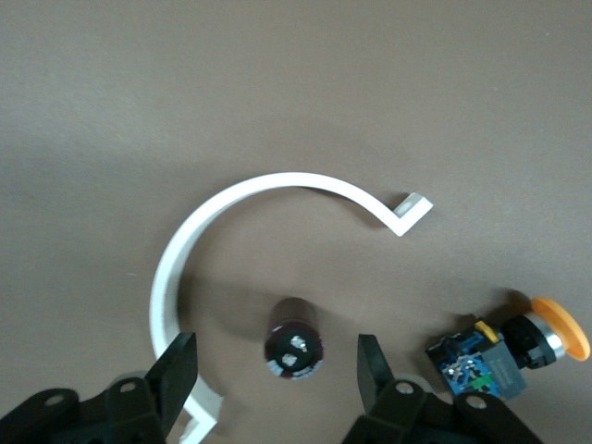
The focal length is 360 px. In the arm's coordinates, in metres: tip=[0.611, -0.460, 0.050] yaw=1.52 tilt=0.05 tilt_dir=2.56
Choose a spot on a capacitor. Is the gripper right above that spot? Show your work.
Capacitor: pixel (294, 338)
Where the gripper would land: (276, 356)
Offset right in the picture ≈ 0.009 m
Offset up in the picture ≈ 0.008 m
Picture right, in the arm's axes = (cos(yaw), sin(yaw)) = (cos(1.52), sin(1.52)) = (0.051, 0.999)
Picture up, in the arm's axes = (-sin(yaw), cos(yaw)) = (-0.999, 0.051)
Move = offset right × picture right + offset up × picture up = 0.009 × (0.051, 0.999) + 0.008 × (-0.999, 0.051) = (-0.008, 0.009) m
Target = tip + move = (0.611, -0.460) + (-0.008, 0.009) = (0.603, -0.451) m
Length of the move = √((-0.008)² + 0.009²) = 0.012 m
Lined up (within 0.02 m)? 0.012 < 0.02, so yes
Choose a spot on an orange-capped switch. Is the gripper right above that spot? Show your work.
Orange-capped switch: pixel (505, 347)
Where the gripper would land: (276, 356)
Offset right in the picture ≈ 0.121 m
Offset up in the picture ≈ -0.006 m, after correcting for the viewing angle (in raw pixels, the point is above the landing spot)
Picture right, in the arm's axes = (cos(yaw), sin(yaw)) = (cos(1.52), sin(1.52)) = (0.051, 0.999)
Picture up, in the arm's axes = (-sin(yaw), cos(yaw)) = (-0.999, 0.051)
Move = offset right × picture right + offset up × picture up = 0.121 × (0.051, 0.999) + (-0.006) × (-0.999, 0.051) = (0.012, 0.121) m
Target = tip + move = (0.611, -0.460) + (0.012, 0.121) = (0.623, -0.339) m
Length of the move = √(0.012² + 0.121²) = 0.122 m
Lined up (within 0.02 m)? 0.122 ≥ 0.02, so no
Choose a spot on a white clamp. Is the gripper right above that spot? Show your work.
White clamp: pixel (192, 229)
Where the gripper would land: (276, 356)
Offset right in the picture ≈ -0.044 m
Offset up in the picture ≈ 0.060 m
Picture right, in the arm's axes = (cos(yaw), sin(yaw)) = (cos(1.52), sin(1.52)) = (0.051, 0.999)
Picture up, in the arm's axes = (-sin(yaw), cos(yaw)) = (-0.999, 0.051)
Move = offset right × picture right + offset up × picture up = -0.044 × (0.051, 0.999) + 0.060 × (-0.999, 0.051) = (-0.062, -0.041) m
Target = tip + move = (0.611, -0.460) + (-0.062, -0.041) = (0.549, -0.501) m
Length of the move = √((-0.062)² + (-0.041)²) = 0.074 m
Lined up (within 0.02 m)? 0.074 ≥ 0.02, so no
